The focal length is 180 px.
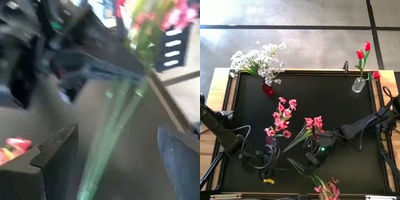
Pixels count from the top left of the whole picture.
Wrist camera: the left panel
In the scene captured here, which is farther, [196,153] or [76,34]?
[76,34]

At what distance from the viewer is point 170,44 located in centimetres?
63.4

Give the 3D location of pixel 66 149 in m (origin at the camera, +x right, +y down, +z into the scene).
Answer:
(-0.015, 0.021, 0.078)

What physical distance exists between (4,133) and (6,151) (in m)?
0.076

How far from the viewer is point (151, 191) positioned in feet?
0.897

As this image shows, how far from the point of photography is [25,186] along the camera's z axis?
4.6 cm

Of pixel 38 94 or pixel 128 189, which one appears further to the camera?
pixel 38 94

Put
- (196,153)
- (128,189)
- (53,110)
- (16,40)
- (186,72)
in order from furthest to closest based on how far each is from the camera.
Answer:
1. (186,72)
2. (53,110)
3. (128,189)
4. (16,40)
5. (196,153)

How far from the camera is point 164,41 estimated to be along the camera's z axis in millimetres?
622

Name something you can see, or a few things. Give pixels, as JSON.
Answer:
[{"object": "green stems", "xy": [114, 125]}]

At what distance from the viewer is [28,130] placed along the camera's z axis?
415mm

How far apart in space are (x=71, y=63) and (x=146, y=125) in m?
0.237

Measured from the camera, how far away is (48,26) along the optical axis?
155mm

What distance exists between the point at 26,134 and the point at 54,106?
8.9 centimetres

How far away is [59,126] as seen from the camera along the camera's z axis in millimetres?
402

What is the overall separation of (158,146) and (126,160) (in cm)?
6.3

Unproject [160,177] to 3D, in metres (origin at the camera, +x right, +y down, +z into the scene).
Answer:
(0.098, 0.125, 0.285)

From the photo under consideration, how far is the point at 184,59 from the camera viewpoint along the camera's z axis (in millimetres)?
692
